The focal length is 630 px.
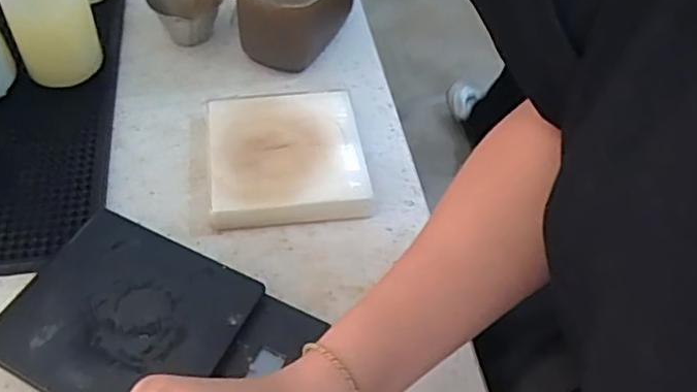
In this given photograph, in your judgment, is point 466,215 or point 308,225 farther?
point 308,225

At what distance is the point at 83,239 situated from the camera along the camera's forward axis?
0.418 metres

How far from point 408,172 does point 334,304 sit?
13.1 cm

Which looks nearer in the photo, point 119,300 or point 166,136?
point 119,300

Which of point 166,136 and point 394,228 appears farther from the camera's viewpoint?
point 166,136

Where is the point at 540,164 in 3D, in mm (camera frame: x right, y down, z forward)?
(90, -15, 308)

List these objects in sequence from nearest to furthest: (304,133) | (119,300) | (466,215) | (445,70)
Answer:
1. (466,215)
2. (119,300)
3. (304,133)
4. (445,70)

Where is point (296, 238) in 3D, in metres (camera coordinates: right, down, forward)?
(-0.038, 0.031, 0.462)

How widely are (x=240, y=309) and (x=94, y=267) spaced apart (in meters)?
0.104

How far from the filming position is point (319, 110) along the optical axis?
513mm

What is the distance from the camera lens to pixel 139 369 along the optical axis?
365mm

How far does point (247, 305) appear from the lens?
0.394 meters

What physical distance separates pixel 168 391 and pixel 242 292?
14.2 centimetres

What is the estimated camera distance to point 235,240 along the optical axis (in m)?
0.454

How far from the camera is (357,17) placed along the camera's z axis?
598mm

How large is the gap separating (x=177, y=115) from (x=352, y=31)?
185 mm

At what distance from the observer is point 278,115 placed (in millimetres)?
507

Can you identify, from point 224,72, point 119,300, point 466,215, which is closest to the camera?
point 466,215

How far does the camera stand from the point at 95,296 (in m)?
0.392

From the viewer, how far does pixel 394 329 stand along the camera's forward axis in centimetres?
29.0

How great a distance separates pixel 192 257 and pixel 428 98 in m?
1.246

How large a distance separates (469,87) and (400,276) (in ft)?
4.120

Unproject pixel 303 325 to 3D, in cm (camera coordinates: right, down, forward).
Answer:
(-2.9, 8.2, 40.2)
